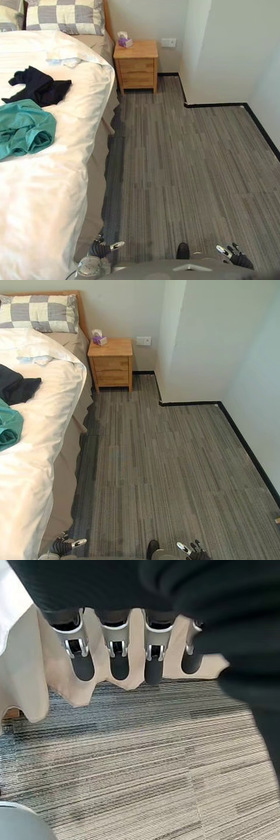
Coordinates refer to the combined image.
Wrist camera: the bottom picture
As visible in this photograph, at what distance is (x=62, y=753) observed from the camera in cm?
65.5

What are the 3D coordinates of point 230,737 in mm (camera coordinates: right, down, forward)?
(356, 147, 958)

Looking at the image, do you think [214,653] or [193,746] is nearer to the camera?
[214,653]

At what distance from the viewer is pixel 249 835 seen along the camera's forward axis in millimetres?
907

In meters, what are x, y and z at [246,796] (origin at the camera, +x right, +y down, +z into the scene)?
(0.406, 0.370, 0.933)

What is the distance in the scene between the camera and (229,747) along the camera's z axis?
0.943 meters

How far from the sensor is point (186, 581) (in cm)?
5.9

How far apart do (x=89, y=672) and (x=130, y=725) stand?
601 mm

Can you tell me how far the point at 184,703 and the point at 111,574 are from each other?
83.5 cm

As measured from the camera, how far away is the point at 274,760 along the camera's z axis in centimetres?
6.9

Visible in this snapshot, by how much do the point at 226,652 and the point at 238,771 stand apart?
99.2 centimetres

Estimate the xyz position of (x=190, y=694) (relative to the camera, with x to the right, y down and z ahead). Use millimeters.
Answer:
(193, -21, 908)

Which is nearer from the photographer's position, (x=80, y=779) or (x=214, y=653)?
(x=214, y=653)

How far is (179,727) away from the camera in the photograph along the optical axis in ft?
2.797

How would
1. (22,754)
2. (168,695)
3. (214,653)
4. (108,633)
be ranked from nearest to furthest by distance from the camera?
(214,653), (108,633), (22,754), (168,695)

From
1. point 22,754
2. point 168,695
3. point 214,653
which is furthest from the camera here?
point 168,695

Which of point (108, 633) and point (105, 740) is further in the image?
point (105, 740)

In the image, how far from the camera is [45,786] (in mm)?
622

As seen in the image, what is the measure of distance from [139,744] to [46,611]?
698 mm

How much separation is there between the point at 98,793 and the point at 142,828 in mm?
181

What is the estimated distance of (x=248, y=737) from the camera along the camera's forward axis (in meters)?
1.005

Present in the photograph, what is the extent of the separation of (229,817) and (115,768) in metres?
0.481

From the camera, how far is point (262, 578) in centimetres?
4.9
